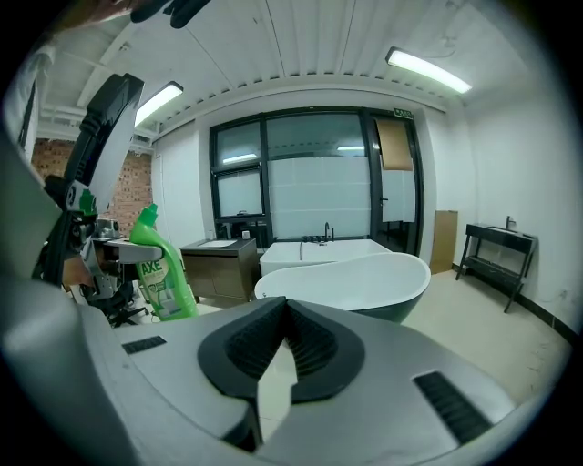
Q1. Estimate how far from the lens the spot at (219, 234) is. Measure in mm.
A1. Maybe 2103 millimeters.

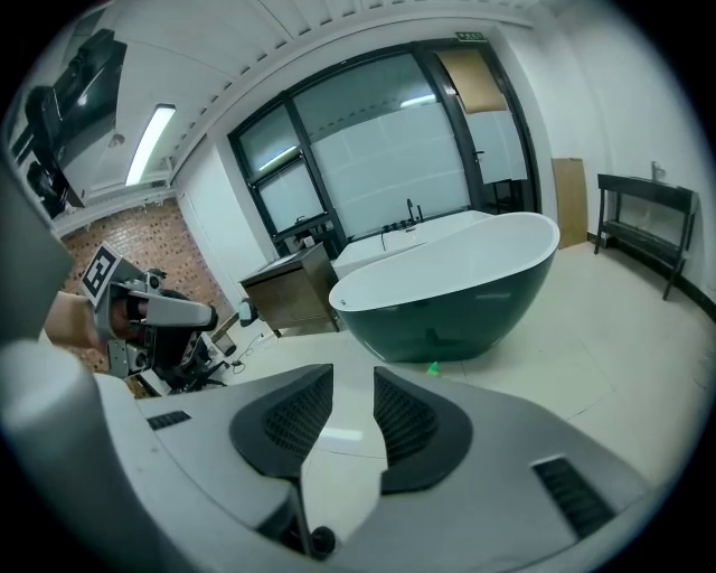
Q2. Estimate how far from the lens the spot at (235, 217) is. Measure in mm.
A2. Maybe 1712 millimeters.

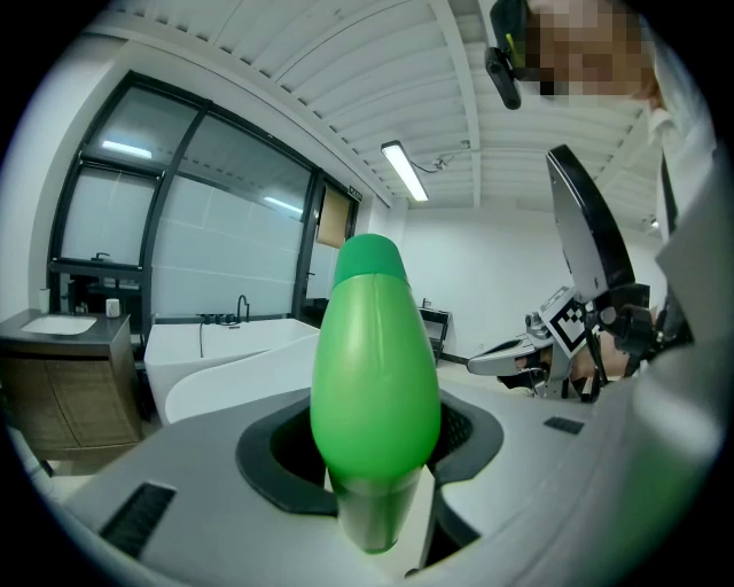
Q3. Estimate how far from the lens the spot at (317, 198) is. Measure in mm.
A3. Maybe 2036 millimeters.

